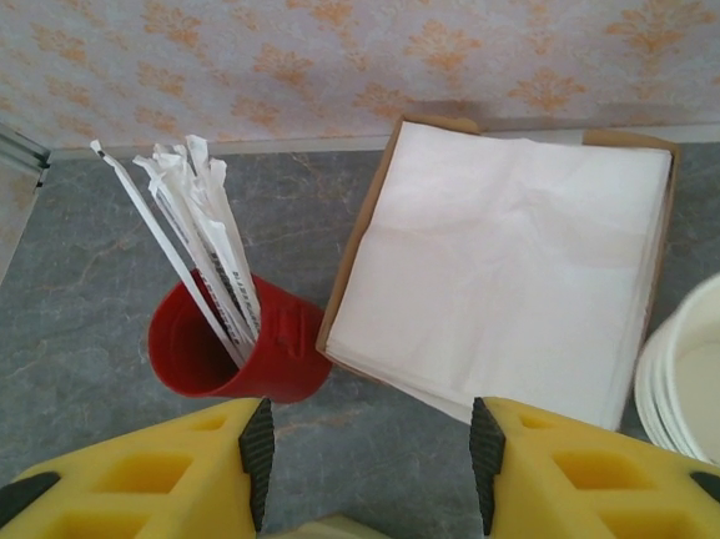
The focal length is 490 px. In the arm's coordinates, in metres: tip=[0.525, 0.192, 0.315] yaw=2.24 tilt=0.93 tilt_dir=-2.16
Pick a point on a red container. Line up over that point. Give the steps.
Red container: at (285, 369)
Going straight down, the gripper lands at: (527, 440)
Gap right in the image ≈ -0.158 m
Gap up in the image ≈ 0.048 m
Image right, in the arm's axes = (cos(yaw), sin(yaw)) = (cos(2.24), sin(2.24)) = (-0.620, 0.784)
Image up, in the arm's axes = (-sin(yaw), cos(yaw)) = (-0.784, -0.620)
Move = gap right × image right + gap up × image up = -0.158 × (-0.620, 0.784) + 0.048 × (-0.784, -0.620) = (0.060, -0.154) m
Target = tip + move = (0.525, 0.192) + (0.060, -0.154) = (0.585, 0.038) m
Length of the move = √(0.060² + (-0.154)²) = 0.165 m
Lined up to begin with (within 0.02 m)? 0.165 ≥ 0.02, so no
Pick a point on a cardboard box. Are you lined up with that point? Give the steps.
Cardboard box: at (609, 139)
Going straight down, the gripper lands at: (527, 440)
Gap right in the image ≈ 0.087 m
Gap up in the image ≈ 0.197 m
Image right, in the arm's axes = (cos(yaw), sin(yaw)) = (cos(2.24), sin(2.24)) = (-0.620, 0.784)
Image up, in the arm's axes = (-sin(yaw), cos(yaw)) = (-0.784, -0.620)
Move = gap right × image right + gap up × image up = 0.087 × (-0.620, 0.784) + 0.197 × (-0.784, -0.620) = (-0.208, -0.054) m
Target = tip + move = (0.525, 0.192) + (-0.208, -0.054) = (0.317, 0.138) m
Length of the move = √((-0.208)² + (-0.054)²) = 0.215 m
Lined up (within 0.02 m)? 0.215 ≥ 0.02, so no
